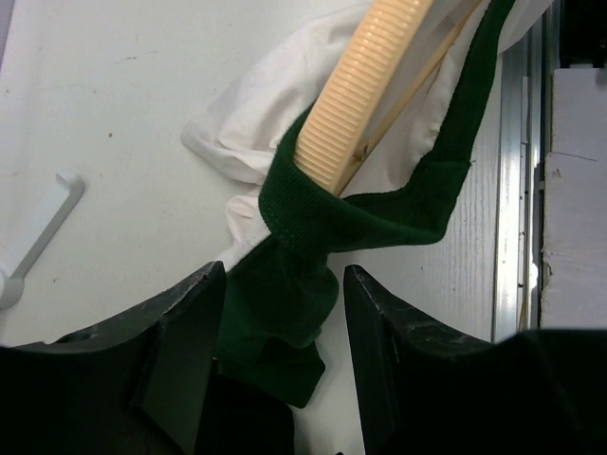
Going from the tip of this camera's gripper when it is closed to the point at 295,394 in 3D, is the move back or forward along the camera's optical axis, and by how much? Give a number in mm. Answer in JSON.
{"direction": "forward", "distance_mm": 225}

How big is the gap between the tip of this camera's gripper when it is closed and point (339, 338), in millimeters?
273

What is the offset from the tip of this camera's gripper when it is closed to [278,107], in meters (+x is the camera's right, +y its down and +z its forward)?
(-0.013, -0.143, 0.230)

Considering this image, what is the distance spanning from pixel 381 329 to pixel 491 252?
342 millimetres

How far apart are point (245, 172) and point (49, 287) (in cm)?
31.6

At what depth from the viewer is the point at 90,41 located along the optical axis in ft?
1.746

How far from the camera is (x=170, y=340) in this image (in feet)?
0.305

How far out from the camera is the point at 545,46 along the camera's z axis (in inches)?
15.44

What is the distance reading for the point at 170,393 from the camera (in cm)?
9.3

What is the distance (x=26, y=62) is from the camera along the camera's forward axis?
0.555 metres

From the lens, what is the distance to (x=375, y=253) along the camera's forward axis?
0.400 meters

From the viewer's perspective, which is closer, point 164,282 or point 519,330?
point 519,330

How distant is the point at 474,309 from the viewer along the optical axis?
0.372 metres

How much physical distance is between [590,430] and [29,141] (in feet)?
2.180

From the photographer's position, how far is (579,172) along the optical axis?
0.366 m

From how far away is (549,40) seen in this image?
1.279ft

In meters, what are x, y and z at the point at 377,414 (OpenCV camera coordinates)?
(0.020, 0.045, 0.091)

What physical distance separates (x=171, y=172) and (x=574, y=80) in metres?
0.462

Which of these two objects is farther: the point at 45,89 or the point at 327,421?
the point at 45,89

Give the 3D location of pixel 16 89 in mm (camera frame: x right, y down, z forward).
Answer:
(-419, -212, 552)

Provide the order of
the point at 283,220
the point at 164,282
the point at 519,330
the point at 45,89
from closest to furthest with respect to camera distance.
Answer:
1. the point at 283,220
2. the point at 519,330
3. the point at 164,282
4. the point at 45,89

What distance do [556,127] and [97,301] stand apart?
564 millimetres

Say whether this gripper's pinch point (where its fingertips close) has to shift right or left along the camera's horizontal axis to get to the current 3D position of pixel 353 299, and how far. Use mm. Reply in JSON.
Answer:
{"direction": "right", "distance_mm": 25}

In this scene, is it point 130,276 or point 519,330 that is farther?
point 130,276

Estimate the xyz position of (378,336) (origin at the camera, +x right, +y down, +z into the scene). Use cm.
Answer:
(1.9, 2.5, 8.8)

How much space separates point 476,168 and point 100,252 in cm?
46.4

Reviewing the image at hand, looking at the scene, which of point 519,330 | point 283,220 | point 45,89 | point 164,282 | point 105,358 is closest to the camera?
point 105,358
